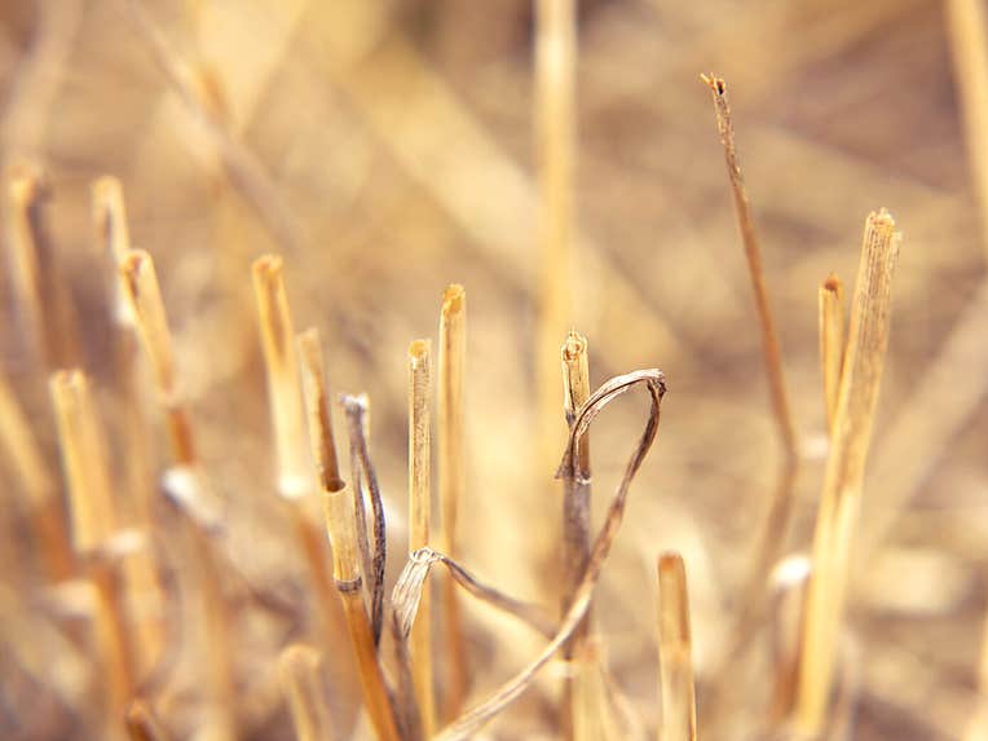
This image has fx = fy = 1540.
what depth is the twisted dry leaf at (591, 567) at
The depth is 207 mm.
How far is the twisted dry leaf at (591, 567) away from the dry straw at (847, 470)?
40 mm or so.
